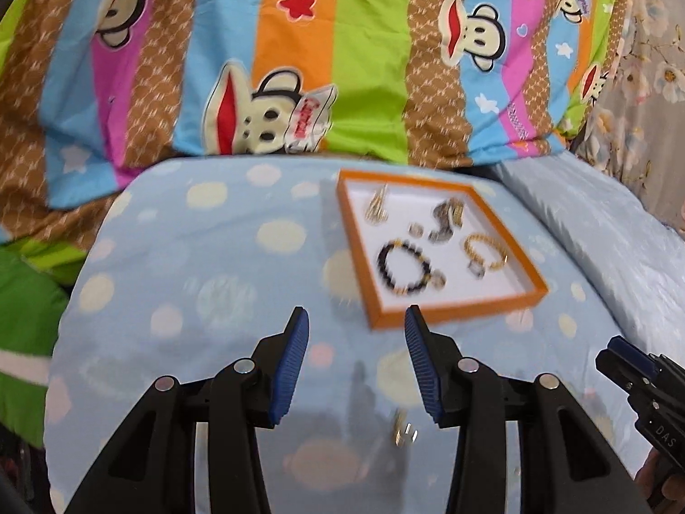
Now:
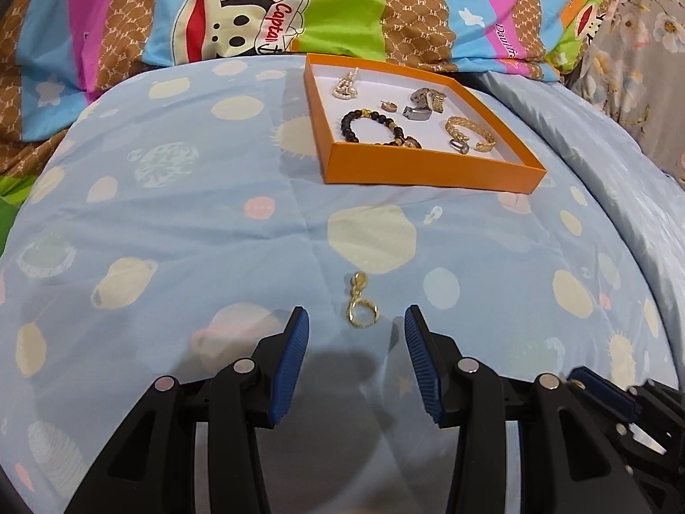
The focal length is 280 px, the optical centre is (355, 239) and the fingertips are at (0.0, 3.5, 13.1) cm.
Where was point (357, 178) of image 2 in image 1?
[395, 323]
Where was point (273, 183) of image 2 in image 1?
[328, 329]
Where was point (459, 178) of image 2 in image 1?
[476, 312]
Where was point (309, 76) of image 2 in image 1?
[344, 198]
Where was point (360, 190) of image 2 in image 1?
[397, 334]
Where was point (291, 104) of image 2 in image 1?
[331, 233]
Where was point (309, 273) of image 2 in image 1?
[364, 410]
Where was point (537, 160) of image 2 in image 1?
[541, 280]
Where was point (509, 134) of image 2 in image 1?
[519, 251]
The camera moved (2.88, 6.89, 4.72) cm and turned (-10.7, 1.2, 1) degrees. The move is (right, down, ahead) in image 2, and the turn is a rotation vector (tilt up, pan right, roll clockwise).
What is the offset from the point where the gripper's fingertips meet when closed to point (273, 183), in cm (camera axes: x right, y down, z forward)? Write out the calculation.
Match in image 1: (328, 329)
Lens distortion: too large to triangulate
Depth by eye ≈ 17.3 cm
Right of the camera ≈ -5.3 cm
Down from the camera ≈ -3.6 cm
Offset = (right, down, depth) − fingertips = (-5.3, -3.6, 17.3) − (0.0, 3.5, 13.1) = (-5.3, -7.1, 4.2) cm
Is that point where the fingertips would close? no
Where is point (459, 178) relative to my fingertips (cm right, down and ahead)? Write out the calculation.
Match in image 1: (476, 312)
Lens distortion: too large to triangulate
Depth by eye ≈ 20.0 cm
Right of the camera ≈ 8.0 cm
Down from the camera ≈ -4.6 cm
Offset = (right, down, depth) − fingertips = (8.0, -4.6, 20.0) − (0.0, 3.5, 13.1) = (8.0, -8.1, 6.9) cm
Is that point where the fingertips would close? no
